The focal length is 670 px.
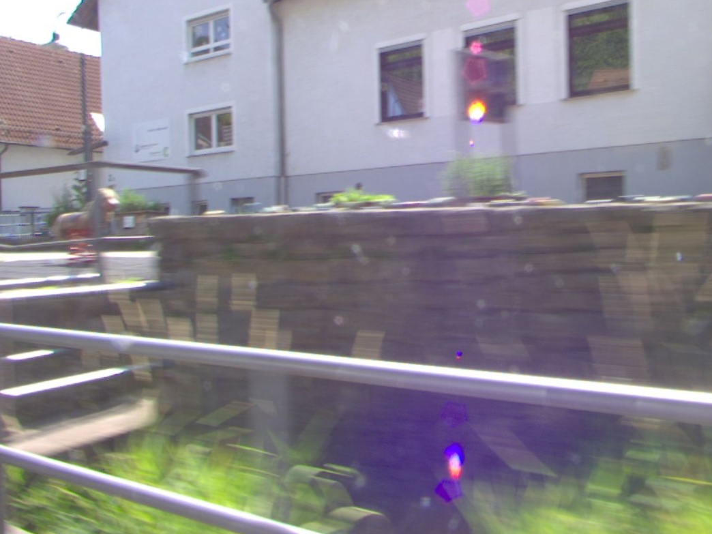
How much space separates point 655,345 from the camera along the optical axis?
3.72 metres

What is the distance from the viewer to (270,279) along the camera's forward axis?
4.43m

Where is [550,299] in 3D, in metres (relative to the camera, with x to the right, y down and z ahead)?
(1.16, 0.19, 3.89)

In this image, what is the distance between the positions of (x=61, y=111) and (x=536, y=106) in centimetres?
2367

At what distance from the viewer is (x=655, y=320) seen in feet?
12.2

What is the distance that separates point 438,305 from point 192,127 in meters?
18.4

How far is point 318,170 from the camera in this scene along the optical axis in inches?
714

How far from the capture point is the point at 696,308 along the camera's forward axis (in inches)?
142

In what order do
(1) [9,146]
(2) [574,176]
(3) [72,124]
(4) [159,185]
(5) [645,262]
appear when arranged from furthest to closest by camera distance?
(3) [72,124] > (1) [9,146] > (4) [159,185] > (2) [574,176] > (5) [645,262]

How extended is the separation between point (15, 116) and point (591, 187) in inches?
956

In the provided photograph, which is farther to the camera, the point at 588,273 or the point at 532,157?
the point at 532,157

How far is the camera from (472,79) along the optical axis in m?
4.92

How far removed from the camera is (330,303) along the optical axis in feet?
14.1

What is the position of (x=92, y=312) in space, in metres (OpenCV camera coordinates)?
(-1.86, 0.31, 5.19)

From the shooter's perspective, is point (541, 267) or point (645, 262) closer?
point (645, 262)

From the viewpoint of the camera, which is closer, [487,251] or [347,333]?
[487,251]

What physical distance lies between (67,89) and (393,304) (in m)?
31.9

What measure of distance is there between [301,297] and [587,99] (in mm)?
10702

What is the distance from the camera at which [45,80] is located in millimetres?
31796

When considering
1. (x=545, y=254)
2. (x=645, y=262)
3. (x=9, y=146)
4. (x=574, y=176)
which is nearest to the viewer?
(x=645, y=262)

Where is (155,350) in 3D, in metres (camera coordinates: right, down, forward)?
(-1.29, 0.52, 4.67)

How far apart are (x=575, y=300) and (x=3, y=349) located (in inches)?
115

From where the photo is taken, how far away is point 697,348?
3615 millimetres
